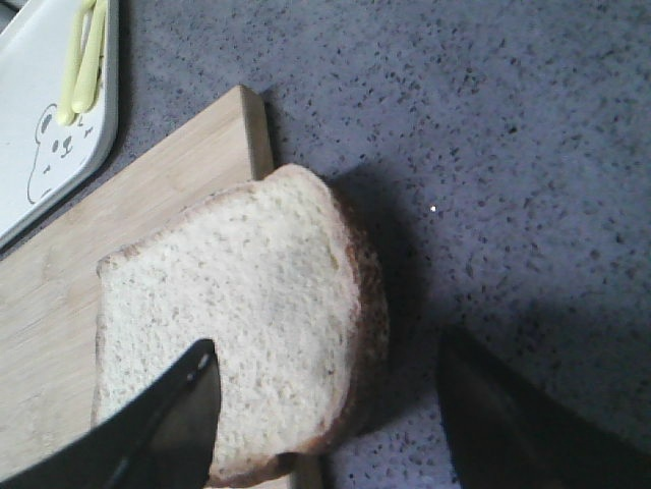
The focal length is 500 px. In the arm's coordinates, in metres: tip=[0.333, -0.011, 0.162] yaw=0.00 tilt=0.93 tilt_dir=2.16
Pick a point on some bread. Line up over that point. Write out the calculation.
Bread: pixel (265, 269)
Going straight down, the gripper lands at: (442, 384)
Error right in the image ≈ -0.046 m
Error up in the image ≈ 0.039 m
Image right, in the arm's axes = (cos(yaw), sin(yaw)) = (cos(0.00), sin(0.00)) = (1.000, 0.000)
Image up, in the arm's axes = (-sin(yaw), cos(yaw)) = (0.000, 1.000)
Move = error right × image right + error up × image up = -0.046 × (1.000, 0.000) + 0.039 × (0.000, 1.000) = (-0.046, 0.039) m
New position = tip + move = (0.333, -0.011) + (-0.046, 0.039) = (0.287, 0.028) m
Distance to move = √((-0.046)² + 0.039²) = 0.060 m
Lined up already (within 0.02 m)? 0.060 ≥ 0.02, so no
